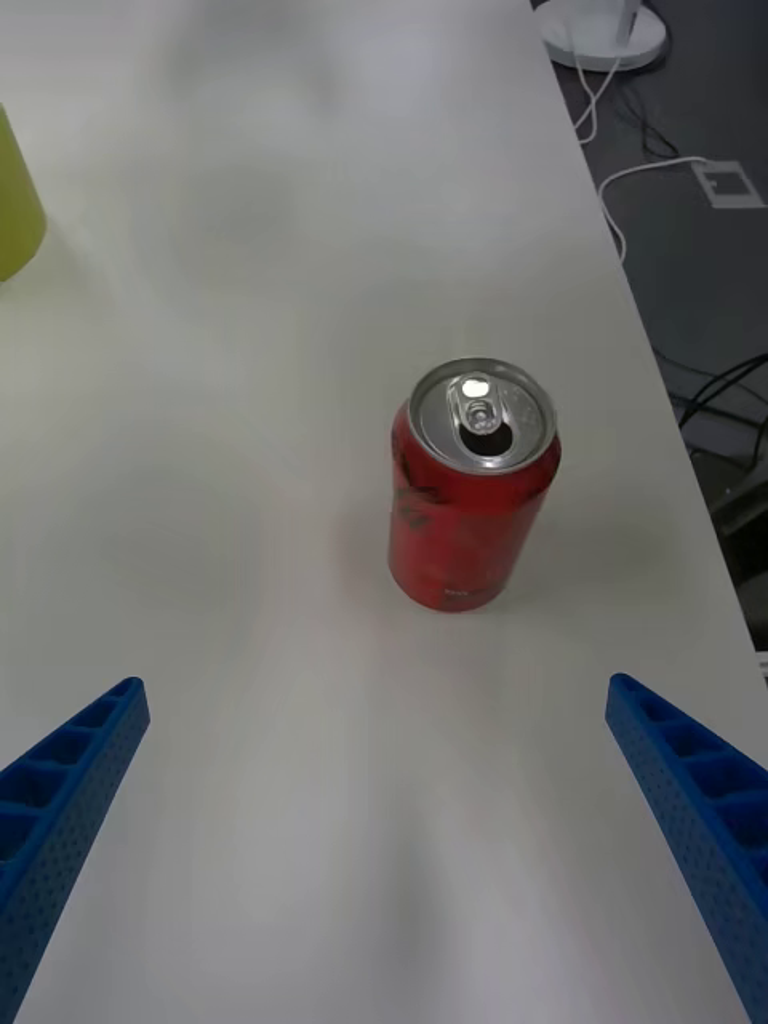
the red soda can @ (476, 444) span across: 0.059 m.
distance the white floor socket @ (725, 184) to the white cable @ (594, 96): 0.527 m.
